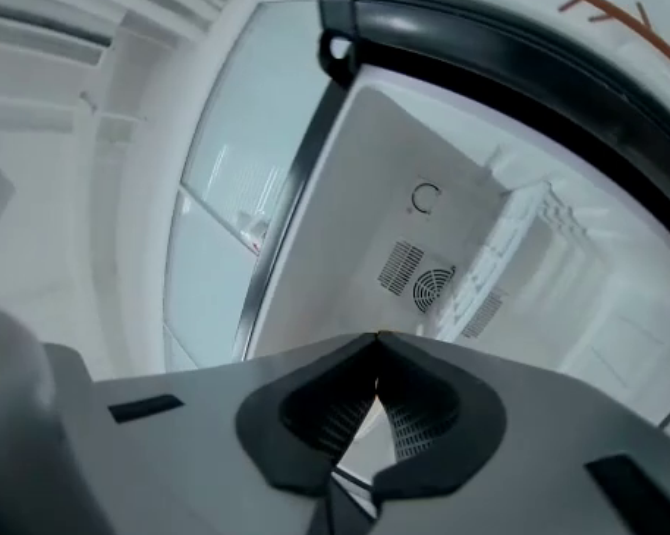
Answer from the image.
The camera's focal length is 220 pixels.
Point (378, 318) lies at roughly 15 inches from the camera.
Of the pair point (443, 166) and point (222, 62), the one farther out is point (222, 62).
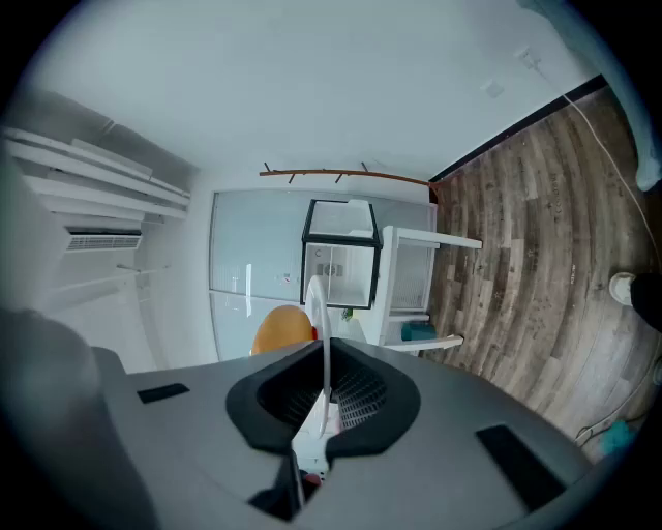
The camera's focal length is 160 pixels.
Point (328, 256) lies at roughly 44 inches from the camera.
Of the pair point (212, 354) and point (332, 153), the one farther out is point (212, 354).
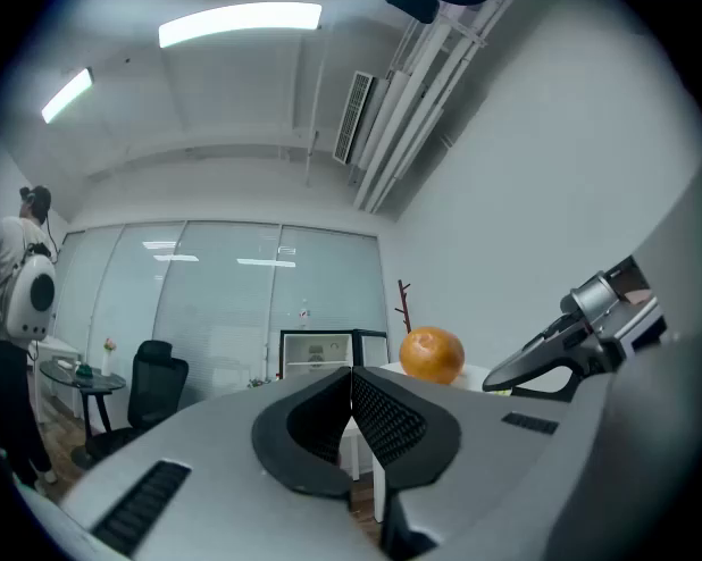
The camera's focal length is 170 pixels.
Point (253, 298) lies at roughly 53 inches from the camera.
Of the pair point (367, 211) and point (485, 243), the one farther out is point (367, 211).
